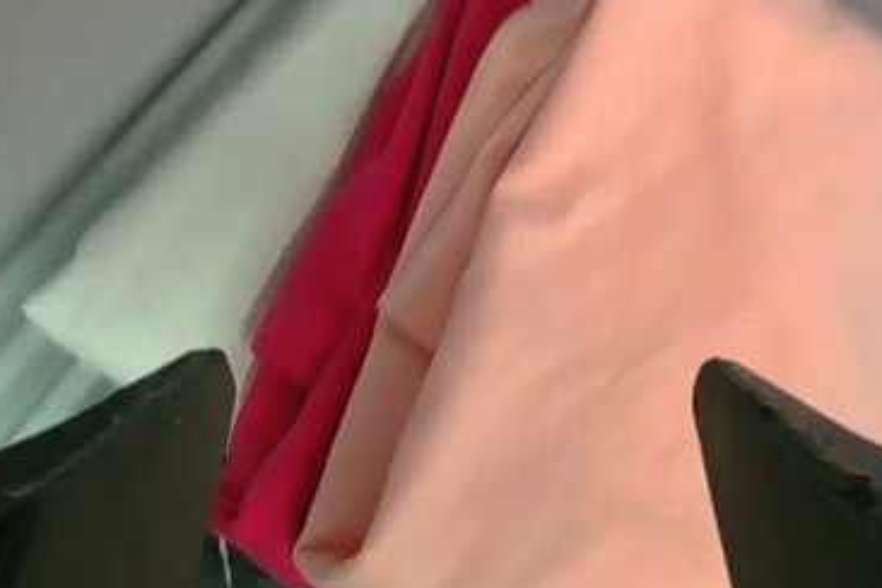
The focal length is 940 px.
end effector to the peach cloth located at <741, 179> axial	0.119 meters
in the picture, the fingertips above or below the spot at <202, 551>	above
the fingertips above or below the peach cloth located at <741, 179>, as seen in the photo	below
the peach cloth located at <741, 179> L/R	right
